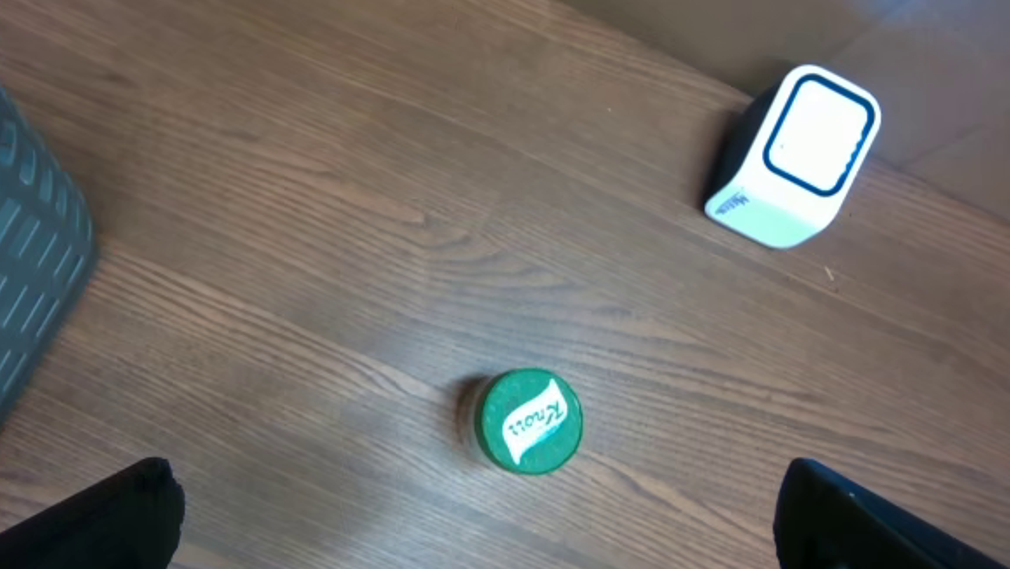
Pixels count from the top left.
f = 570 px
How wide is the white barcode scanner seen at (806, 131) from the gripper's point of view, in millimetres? About 100 millimetres.
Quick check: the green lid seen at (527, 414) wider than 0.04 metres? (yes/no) yes
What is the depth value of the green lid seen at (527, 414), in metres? Around 0.349 metres.
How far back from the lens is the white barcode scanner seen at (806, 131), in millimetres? Around 449 millimetres.
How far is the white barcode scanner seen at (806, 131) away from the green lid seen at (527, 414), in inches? Somewhere around 12.9 inches.
